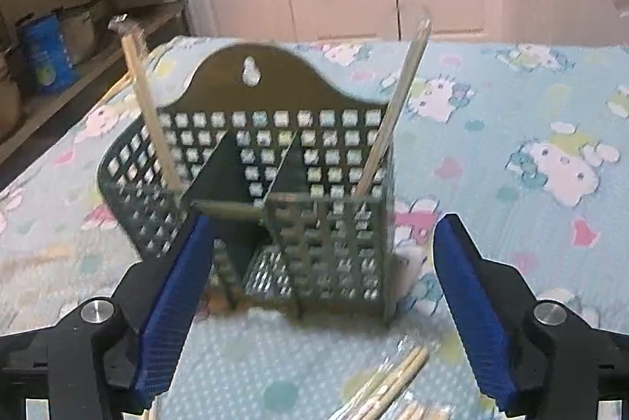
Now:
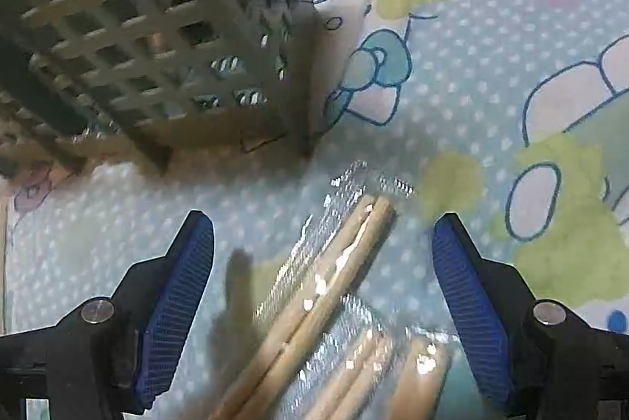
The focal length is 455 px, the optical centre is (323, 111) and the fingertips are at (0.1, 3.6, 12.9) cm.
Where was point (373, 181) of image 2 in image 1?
[421, 341]
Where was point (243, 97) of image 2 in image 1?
[367, 292]
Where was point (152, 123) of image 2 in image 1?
[309, 294]
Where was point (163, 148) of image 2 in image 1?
[303, 307]
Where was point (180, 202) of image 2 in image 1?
[314, 338]
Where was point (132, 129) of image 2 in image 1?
[297, 296]
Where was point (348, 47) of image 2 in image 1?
[412, 277]
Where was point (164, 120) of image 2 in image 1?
[316, 295]
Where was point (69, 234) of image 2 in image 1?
[231, 342]
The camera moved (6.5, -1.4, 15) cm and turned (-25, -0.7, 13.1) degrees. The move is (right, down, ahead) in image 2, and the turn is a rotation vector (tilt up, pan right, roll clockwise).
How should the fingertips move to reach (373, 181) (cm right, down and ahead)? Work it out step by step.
Match in image 1: (421, 341)
Lens distortion: too large to triangulate
Depth ≈ 13.0 cm
Right of the camera = (x − centre x) × depth ÷ focal length = (373 − 323) × 13.0 ÷ 455 = 1.4 cm
Down from the camera = (y − centre y) × depth ÷ focal length = (181 − 111) × 13.0 ÷ 455 = 2.0 cm
From the fingertips = (right, down, depth) − fingertips = (1.4, 2.0, 13.0) − (0.1, 3.6, 12.9) = (1.3, -1.6, 0.1) cm
If I closed now, would that point be between the fingertips? maybe
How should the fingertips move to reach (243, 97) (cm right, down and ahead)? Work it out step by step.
Match in image 1: (367, 292)
Lens distortion: small
Without the rotation = (367, 292) rotated by (25, 0.7, -13.1) degrees = (385, 72)
Shift in x = 385 − 243 = 142 px
Pixels from centre = 385 − 323 = 62 px
Depth = (focal length × move right − pixels from centre × move ahead) ÷ shift = (455 × 6.5 − 62 × 15) ÷ 142 = (2957.5 − 930) ÷ 142 = 2027.5 ÷ 142 = 14.3 cm
Right of the camera = (x − centre x) × depth ÷ focal length = (243 − 323) × 14.3 ÷ 455 = -2.5 cm
Down from the camera = (y − centre y) × depth ÷ focal length = (97 − 111) × 14.3 ÷ 455 = -0.4 cm
From the fingertips = (right, down, depth) − fingertips = (-2.5, -0.4, 14.3) − (0.1, 3.6, 12.9) = (-2.6, -4.0, 1.4) cm
If I closed now, would that point be between the fingertips? no
